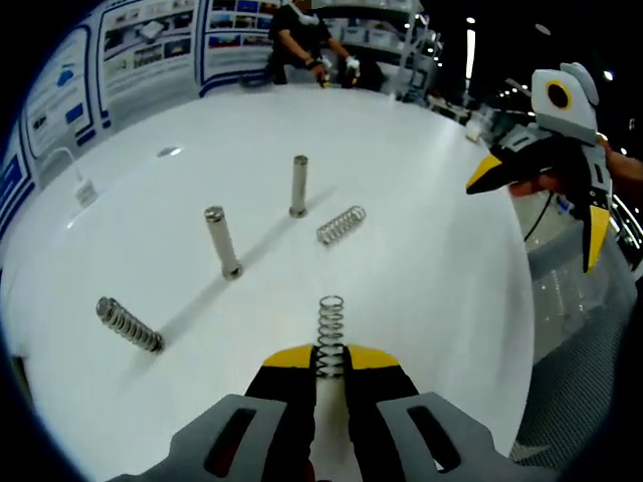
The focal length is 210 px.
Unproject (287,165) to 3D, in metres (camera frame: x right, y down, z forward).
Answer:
(-0.049, -0.107, 0.266)

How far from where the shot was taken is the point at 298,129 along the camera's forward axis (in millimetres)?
375

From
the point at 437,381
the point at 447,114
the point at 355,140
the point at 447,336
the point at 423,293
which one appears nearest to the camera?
the point at 437,381

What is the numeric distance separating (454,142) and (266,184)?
69.3 centimetres

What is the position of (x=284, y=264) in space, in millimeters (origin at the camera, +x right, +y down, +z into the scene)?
(-31, 14, 163)

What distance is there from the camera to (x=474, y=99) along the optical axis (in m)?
3.707

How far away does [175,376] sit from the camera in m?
0.091

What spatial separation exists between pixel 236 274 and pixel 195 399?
97 mm

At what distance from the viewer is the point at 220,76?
144.1cm

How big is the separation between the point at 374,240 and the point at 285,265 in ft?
0.276

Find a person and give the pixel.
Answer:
[301, 35]

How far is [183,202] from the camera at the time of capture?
196 millimetres

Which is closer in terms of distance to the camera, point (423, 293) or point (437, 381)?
point (437, 381)

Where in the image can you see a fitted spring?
(136, 330)

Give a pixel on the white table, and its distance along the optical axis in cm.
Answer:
[432,301], 15.5 cm

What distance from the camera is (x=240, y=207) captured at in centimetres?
20.0

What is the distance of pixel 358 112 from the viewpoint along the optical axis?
0.558m

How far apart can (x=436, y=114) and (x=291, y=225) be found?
1.429 metres

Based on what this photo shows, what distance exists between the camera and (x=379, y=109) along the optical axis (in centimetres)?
67.3

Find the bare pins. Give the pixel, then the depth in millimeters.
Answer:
(221, 241), 120 millimeters

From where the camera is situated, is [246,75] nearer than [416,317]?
No

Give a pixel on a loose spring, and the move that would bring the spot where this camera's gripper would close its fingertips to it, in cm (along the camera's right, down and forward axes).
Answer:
(343, 224), offset (1.3, -7.8, 7.7)
